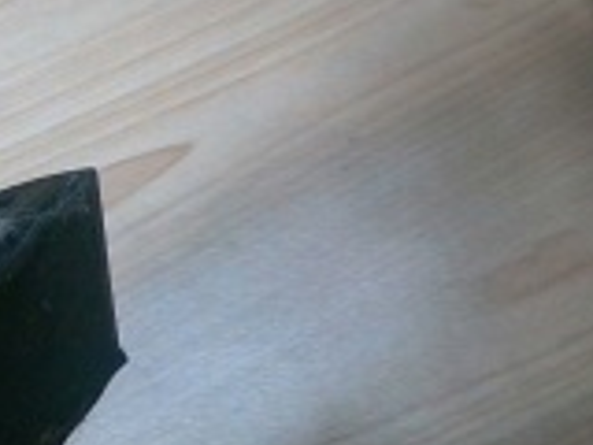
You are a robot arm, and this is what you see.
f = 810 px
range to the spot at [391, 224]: 6 in
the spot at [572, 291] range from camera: 5 in
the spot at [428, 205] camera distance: 6 in
